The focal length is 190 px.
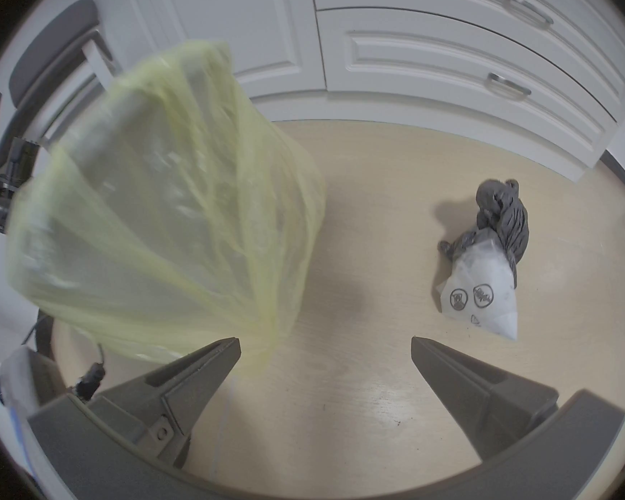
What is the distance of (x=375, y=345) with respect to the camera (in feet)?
0.66

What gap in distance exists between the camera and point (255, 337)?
226mm

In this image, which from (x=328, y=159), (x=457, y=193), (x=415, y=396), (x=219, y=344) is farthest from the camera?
(x=328, y=159)

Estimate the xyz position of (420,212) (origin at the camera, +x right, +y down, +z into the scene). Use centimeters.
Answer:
(17.1, -6.0, 26.8)

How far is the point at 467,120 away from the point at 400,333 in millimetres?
485

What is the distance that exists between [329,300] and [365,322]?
5.3 cm

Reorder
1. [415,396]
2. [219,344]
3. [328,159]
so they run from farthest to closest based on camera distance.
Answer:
[328,159], [415,396], [219,344]

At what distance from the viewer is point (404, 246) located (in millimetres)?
248

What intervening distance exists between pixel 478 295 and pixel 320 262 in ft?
0.63

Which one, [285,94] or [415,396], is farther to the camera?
[285,94]

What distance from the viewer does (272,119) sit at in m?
0.47

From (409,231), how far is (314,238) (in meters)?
0.14

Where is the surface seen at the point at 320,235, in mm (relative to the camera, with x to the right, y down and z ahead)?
(12, -22, 281)

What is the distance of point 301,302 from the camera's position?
24.1cm

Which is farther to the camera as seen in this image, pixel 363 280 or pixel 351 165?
pixel 351 165

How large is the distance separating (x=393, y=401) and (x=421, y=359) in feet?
0.50

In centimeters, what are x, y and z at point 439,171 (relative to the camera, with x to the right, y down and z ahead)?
(24.4, -15.3, 30.0)

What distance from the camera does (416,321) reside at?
0.20m

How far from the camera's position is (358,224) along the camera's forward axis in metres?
0.28

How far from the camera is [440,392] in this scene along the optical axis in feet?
0.19

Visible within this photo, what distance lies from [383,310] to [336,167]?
26.9 cm

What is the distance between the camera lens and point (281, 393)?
193mm
